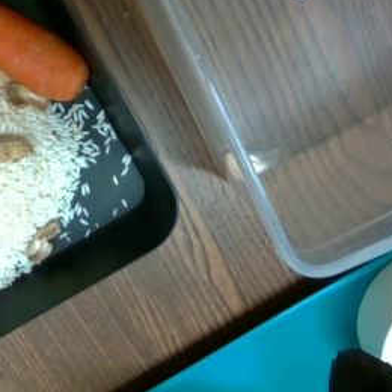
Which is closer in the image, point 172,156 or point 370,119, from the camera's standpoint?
point 172,156

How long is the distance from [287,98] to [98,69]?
0.369 feet

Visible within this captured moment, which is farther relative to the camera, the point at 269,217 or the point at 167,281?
the point at 167,281

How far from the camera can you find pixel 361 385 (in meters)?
0.092

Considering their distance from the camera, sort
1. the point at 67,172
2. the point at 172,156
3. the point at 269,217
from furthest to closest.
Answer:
the point at 172,156, the point at 67,172, the point at 269,217

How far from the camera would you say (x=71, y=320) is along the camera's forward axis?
0.306m

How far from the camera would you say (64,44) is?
23.4cm

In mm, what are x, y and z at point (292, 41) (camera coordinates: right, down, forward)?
(52, -87, 292)

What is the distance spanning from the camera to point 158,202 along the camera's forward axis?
285mm

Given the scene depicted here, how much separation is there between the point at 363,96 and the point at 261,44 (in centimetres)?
7.2

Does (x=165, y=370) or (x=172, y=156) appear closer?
(x=172, y=156)

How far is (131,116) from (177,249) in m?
0.093

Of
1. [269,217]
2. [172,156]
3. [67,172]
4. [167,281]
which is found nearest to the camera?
[269,217]

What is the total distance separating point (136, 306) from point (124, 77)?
14.5 centimetres

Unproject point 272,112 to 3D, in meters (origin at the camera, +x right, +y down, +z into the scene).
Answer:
(0.043, -0.049, 0.302)

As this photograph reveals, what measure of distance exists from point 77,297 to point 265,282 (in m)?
0.124

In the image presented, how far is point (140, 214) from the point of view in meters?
0.291

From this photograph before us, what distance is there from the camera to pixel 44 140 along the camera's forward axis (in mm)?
261

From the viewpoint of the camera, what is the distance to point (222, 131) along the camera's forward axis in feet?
0.661

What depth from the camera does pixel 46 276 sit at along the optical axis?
282 millimetres

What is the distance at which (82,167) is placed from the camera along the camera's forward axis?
0.902ft

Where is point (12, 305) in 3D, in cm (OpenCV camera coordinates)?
(-10.8, 6.5, 27.6)

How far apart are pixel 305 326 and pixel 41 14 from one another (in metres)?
0.261
